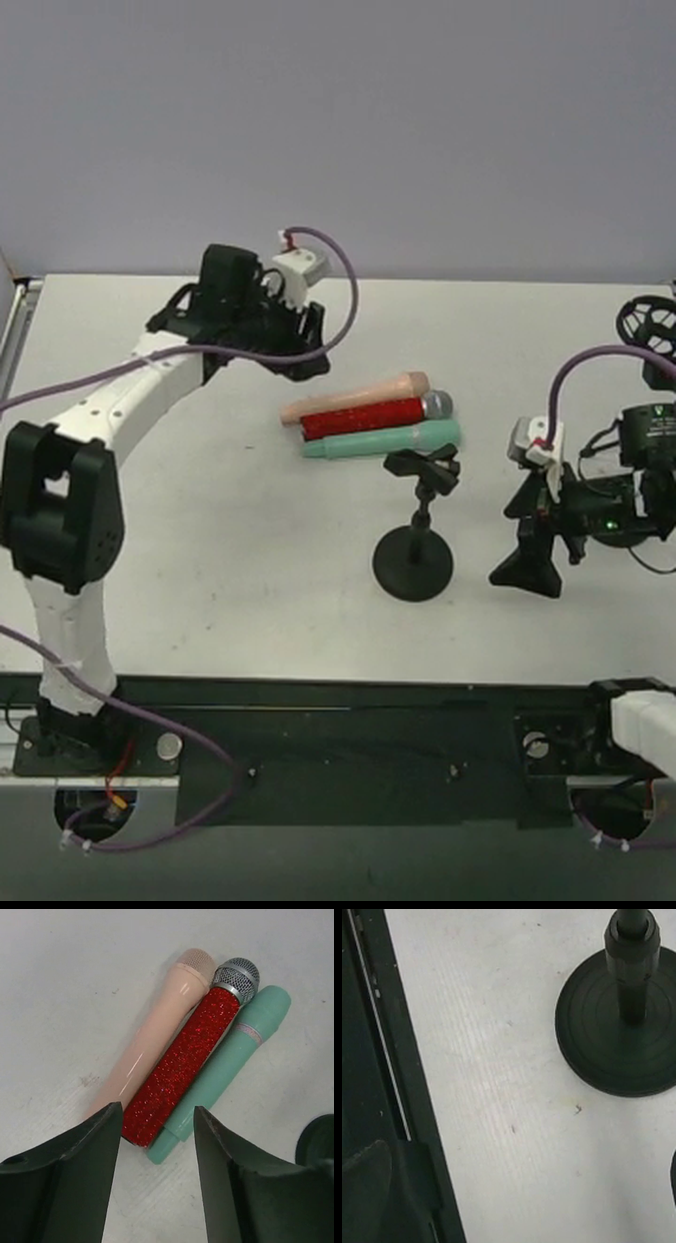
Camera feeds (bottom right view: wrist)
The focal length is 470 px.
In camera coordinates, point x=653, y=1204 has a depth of 31.0 centimeters.
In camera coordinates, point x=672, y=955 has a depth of 32.4 centimeters.
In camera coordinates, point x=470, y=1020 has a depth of 36.4 centimeters.
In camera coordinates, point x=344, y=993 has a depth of 39.6 centimeters.
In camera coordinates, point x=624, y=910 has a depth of 17.3 centimeters.
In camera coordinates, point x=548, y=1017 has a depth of 34.9 centimeters.
